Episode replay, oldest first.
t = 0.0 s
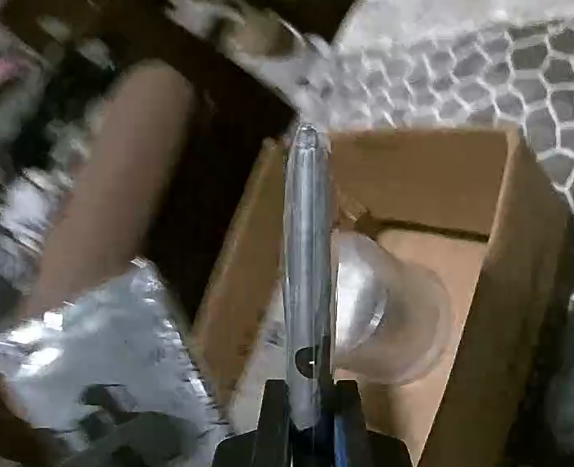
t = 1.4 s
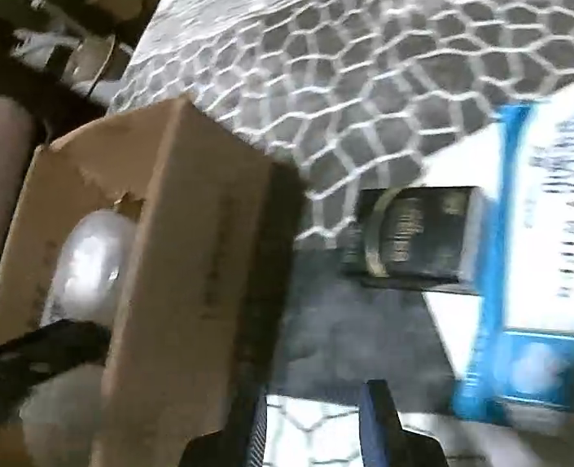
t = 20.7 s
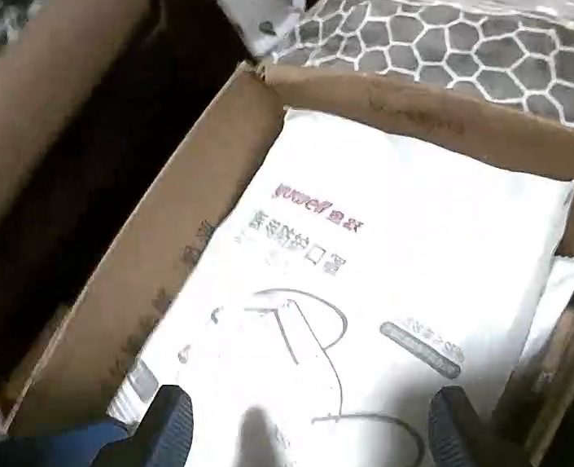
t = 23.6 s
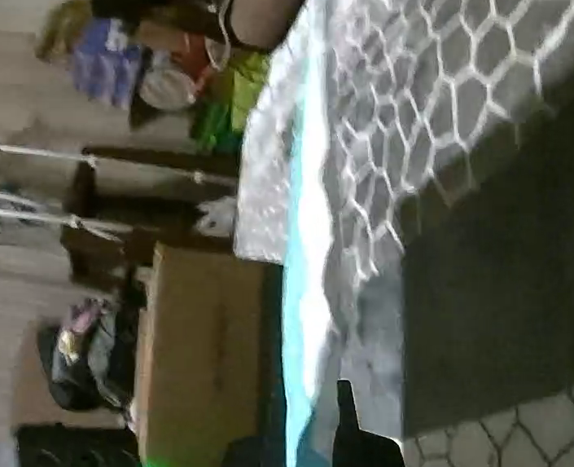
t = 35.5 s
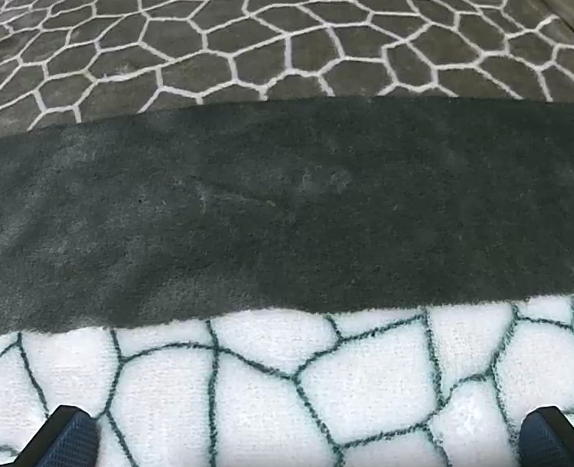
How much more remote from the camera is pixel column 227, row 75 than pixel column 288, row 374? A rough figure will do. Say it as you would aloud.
eight centimetres
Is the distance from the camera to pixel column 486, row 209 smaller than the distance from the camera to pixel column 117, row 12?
yes
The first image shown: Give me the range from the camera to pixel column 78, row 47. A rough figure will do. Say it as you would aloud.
ninety centimetres
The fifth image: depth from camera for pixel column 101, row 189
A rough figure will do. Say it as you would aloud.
fifteen centimetres
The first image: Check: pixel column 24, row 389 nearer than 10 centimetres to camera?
no
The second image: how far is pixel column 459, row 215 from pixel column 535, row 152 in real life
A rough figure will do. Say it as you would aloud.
five centimetres
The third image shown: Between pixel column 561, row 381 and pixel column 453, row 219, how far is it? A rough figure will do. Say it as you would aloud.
six centimetres
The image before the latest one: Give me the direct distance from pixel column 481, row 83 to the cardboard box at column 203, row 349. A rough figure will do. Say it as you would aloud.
twenty-two centimetres
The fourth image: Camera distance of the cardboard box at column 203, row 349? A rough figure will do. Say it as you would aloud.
thirty-one centimetres
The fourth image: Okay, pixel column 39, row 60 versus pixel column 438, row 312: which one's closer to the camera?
pixel column 438, row 312
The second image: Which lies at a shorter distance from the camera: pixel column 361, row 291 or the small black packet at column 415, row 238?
the small black packet at column 415, row 238
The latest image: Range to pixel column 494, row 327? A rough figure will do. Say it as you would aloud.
twelve centimetres
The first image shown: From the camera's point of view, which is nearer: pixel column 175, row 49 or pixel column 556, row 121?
pixel column 556, row 121
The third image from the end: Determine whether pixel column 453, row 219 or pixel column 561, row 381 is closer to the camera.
pixel column 561, row 381
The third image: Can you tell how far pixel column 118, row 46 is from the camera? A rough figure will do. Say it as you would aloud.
seventy-three centimetres
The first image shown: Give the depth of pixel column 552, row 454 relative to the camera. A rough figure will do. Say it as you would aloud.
twenty-two centimetres
